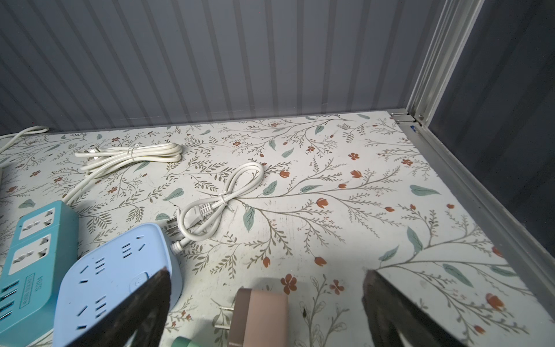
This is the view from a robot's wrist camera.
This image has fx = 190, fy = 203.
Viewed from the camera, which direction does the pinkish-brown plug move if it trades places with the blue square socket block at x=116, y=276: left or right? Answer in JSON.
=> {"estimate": "left"}
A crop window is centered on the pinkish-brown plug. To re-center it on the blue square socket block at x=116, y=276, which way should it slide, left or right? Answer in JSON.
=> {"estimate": "left"}
